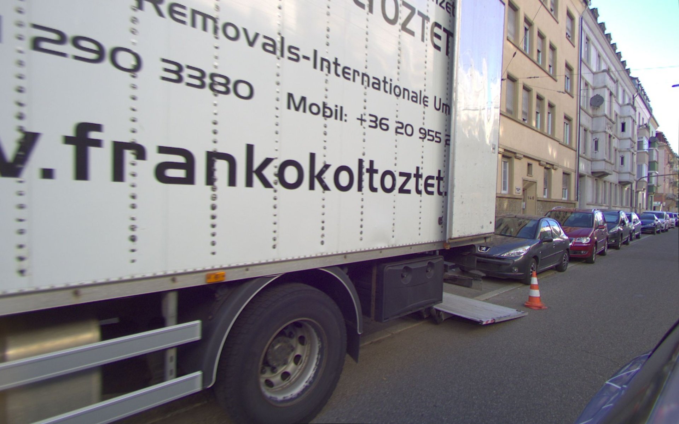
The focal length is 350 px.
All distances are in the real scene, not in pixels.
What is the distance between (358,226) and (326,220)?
347 mm

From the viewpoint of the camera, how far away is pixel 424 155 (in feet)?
10.9

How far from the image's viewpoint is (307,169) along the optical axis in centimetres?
236

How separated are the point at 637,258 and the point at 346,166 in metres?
12.9

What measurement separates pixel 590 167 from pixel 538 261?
77.3ft

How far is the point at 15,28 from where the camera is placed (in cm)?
138

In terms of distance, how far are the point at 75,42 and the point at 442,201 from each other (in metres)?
3.13

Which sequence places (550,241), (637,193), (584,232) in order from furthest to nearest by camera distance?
(637,193), (584,232), (550,241)

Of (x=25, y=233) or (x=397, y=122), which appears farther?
(x=397, y=122)

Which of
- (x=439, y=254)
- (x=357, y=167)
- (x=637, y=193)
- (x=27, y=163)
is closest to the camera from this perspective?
(x=27, y=163)

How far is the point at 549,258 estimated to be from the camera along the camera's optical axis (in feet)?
27.2

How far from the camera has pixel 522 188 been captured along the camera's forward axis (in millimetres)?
17118

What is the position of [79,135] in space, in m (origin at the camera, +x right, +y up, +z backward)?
(-1.12, 0.30, -1.53)

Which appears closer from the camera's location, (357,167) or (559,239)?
(357,167)

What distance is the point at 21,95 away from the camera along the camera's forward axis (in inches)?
56.2

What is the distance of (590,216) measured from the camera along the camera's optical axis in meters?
12.1

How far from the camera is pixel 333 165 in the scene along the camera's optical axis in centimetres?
246

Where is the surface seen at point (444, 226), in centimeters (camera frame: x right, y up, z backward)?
(113, -18, -361)

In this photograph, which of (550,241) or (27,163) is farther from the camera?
(550,241)

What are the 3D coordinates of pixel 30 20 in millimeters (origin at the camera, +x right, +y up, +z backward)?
(-1218, 721, -1404)

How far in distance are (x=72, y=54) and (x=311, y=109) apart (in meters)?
1.32

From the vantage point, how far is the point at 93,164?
5.17 ft

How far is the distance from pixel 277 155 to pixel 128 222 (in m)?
0.89
